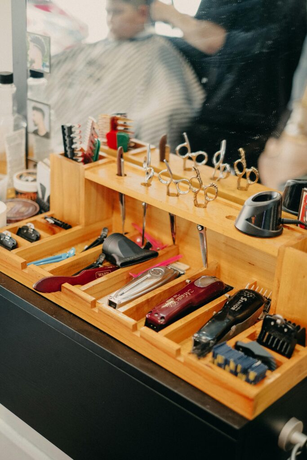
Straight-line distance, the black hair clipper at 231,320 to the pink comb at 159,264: 0.2 m.
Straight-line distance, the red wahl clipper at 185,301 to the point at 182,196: 0.2 m.
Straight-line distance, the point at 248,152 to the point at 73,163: 0.3 m.
